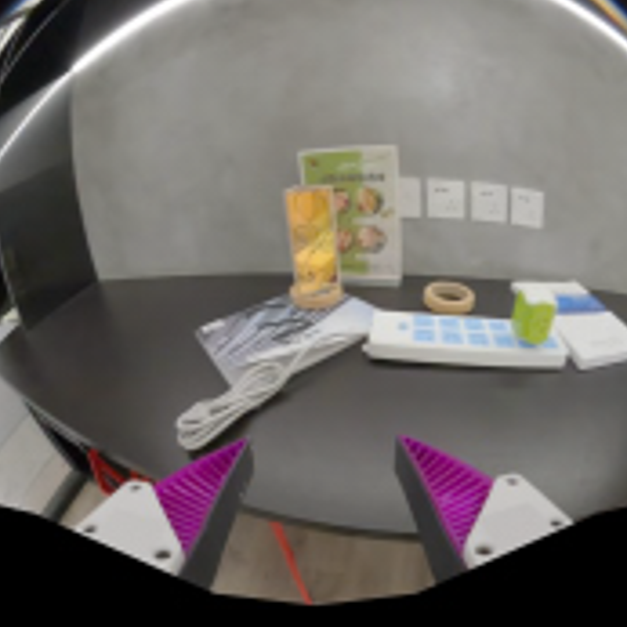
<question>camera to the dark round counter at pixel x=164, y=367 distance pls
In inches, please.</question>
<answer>~19.3 inches</answer>
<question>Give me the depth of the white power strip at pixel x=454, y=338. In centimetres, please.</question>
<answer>~43.0 centimetres</answer>
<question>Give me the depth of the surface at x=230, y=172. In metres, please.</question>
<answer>~0.729 metres</answer>
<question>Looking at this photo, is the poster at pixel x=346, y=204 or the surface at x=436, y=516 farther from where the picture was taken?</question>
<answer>The poster at pixel x=346, y=204</answer>
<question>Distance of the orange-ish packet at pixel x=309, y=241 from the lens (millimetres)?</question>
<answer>~558 millimetres</answer>
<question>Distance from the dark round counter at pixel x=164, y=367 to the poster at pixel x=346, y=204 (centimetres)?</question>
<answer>~48.5 centimetres</answer>
